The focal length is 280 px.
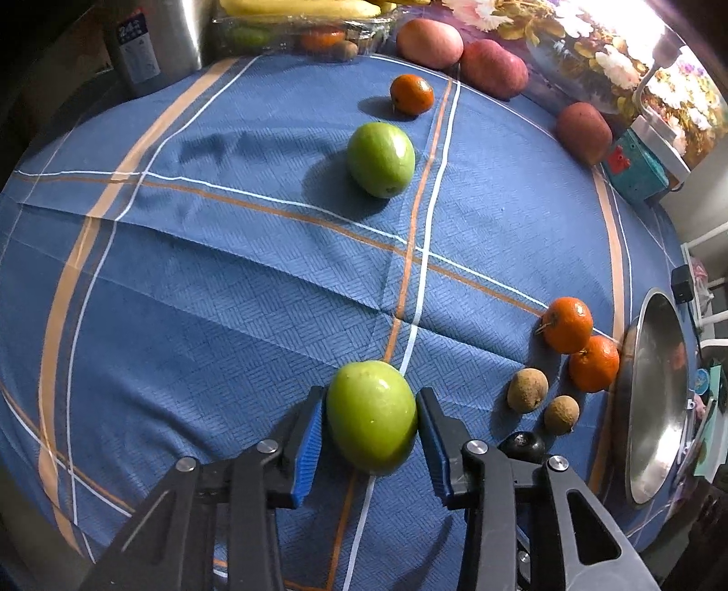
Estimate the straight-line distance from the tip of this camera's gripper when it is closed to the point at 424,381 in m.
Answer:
0.031

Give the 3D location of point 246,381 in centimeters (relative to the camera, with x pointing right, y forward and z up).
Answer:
(-5.8, 12.4, -3.0)

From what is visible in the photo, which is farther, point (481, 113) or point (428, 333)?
point (481, 113)

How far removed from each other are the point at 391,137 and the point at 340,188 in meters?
0.043

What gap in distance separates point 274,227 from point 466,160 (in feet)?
0.488

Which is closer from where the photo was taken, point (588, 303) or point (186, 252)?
point (186, 252)

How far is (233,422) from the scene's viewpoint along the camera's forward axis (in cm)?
11.8

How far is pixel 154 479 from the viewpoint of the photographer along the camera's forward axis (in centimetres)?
10.0

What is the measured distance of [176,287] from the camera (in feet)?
0.406

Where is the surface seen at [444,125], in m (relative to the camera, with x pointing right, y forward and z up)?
(0.063, 0.183, 0.160)

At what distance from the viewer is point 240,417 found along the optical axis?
0.391ft

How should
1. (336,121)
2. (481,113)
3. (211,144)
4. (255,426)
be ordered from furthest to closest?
(481,113) > (336,121) > (211,144) > (255,426)

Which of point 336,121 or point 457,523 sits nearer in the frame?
point 457,523

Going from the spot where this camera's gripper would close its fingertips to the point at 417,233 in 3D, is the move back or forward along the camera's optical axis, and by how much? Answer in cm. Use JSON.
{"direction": "forward", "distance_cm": 2.5}

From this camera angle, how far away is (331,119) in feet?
0.535

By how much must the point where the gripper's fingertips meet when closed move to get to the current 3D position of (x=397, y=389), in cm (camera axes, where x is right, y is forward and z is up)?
(1.2, -2.5, 0.8)

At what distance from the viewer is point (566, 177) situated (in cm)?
20.3

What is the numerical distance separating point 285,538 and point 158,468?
7.8 cm

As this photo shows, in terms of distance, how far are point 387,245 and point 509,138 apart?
0.183 meters

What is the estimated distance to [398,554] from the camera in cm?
11.6

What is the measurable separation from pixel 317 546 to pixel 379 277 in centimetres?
15.1

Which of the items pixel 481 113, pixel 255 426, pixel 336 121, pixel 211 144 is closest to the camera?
pixel 255 426

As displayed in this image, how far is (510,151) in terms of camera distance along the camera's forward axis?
0.192 metres

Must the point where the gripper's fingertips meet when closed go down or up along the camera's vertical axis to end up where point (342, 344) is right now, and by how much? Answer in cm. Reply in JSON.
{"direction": "up", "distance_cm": 2.3}

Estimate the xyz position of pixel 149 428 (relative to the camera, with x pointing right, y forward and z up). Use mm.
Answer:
(-117, 107, -58)

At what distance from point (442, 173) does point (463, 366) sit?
0.424ft

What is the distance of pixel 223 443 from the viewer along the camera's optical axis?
11.3 cm
